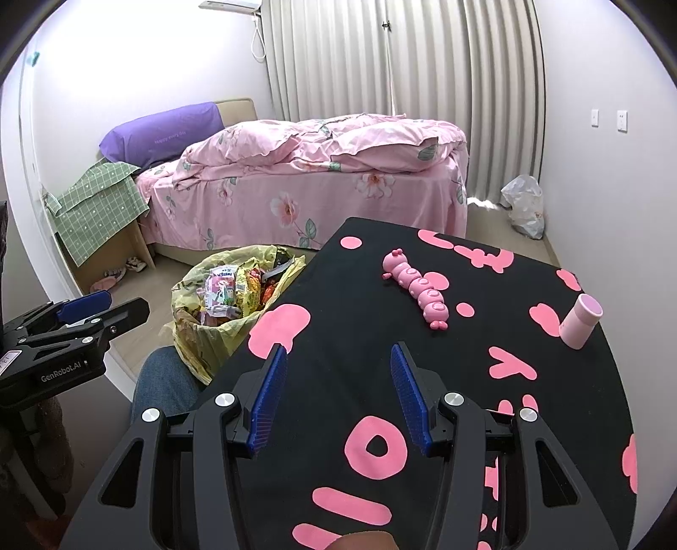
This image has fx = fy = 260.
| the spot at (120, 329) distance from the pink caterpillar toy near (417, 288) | 0.322m |
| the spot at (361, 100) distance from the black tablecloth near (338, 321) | 2.502m |
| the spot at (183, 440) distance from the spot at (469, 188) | 2.517m |
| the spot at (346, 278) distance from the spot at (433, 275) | 0.137m |
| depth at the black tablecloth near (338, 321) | 0.311m |
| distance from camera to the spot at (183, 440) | 0.060m |
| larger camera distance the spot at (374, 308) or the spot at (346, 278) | The spot at (346, 278) |
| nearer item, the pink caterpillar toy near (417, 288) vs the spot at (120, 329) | The spot at (120, 329) |
